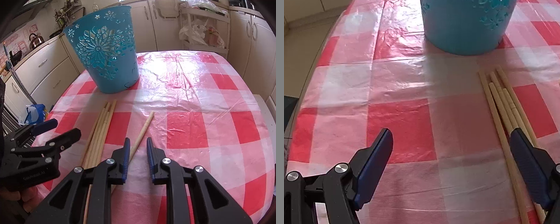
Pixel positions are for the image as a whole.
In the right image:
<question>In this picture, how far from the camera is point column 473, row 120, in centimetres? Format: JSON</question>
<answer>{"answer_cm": 15.2}</answer>
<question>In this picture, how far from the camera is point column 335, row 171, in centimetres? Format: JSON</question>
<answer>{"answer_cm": 8.0}</answer>
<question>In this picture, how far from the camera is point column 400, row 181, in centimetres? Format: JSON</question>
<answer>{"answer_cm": 13.1}</answer>
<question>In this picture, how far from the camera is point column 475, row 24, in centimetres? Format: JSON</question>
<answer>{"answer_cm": 15.0}</answer>
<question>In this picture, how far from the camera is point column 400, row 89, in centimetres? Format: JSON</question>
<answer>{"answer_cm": 17.3}</answer>
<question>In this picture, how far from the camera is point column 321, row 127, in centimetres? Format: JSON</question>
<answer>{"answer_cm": 15.6}</answer>
